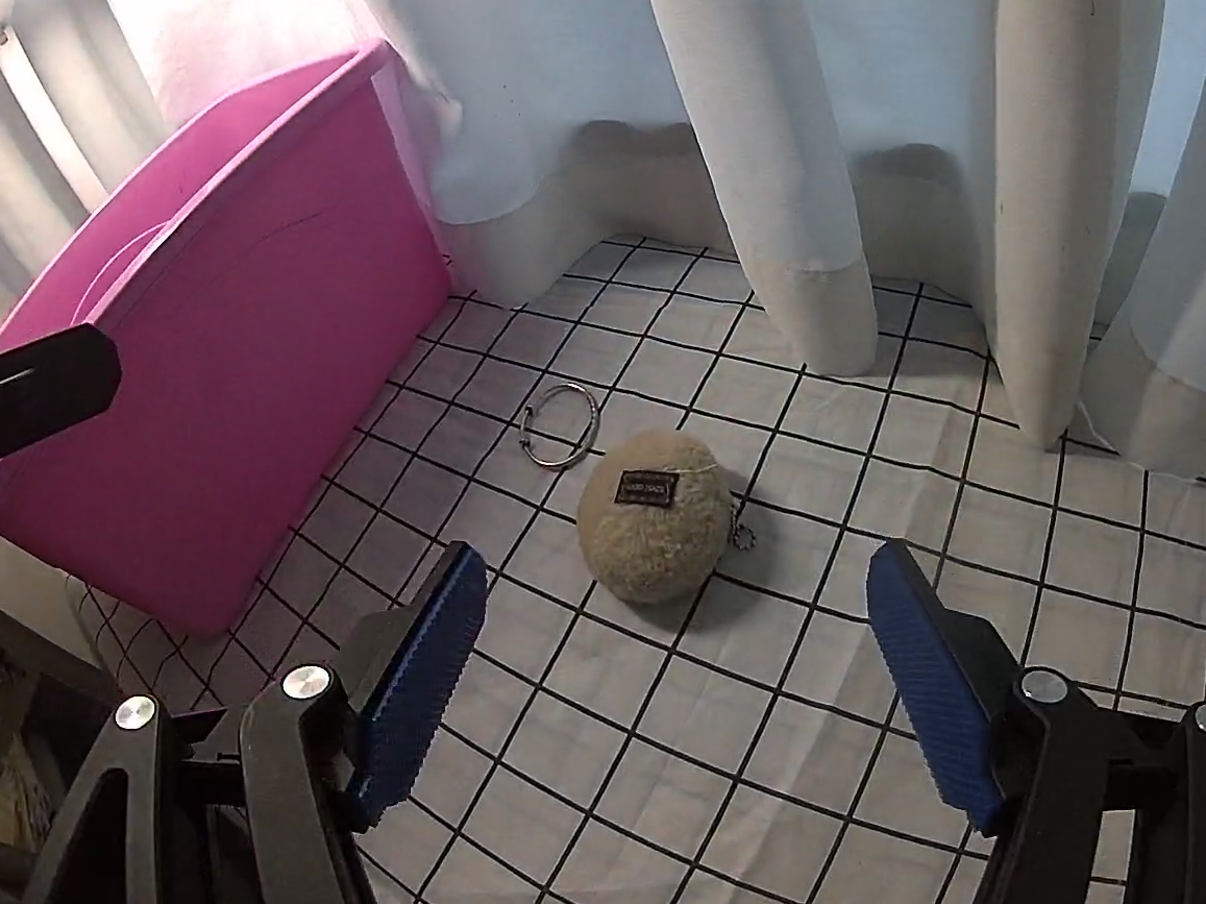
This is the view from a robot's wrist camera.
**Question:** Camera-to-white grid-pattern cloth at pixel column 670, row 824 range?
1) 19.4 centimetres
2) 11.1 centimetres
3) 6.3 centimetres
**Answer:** 1

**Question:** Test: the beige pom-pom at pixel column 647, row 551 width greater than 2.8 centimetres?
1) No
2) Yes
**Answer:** 2

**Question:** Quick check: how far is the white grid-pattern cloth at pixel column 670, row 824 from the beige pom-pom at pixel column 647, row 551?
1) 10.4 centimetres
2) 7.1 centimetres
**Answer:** 1

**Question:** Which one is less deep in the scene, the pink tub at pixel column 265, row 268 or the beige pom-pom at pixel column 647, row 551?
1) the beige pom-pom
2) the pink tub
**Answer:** 1

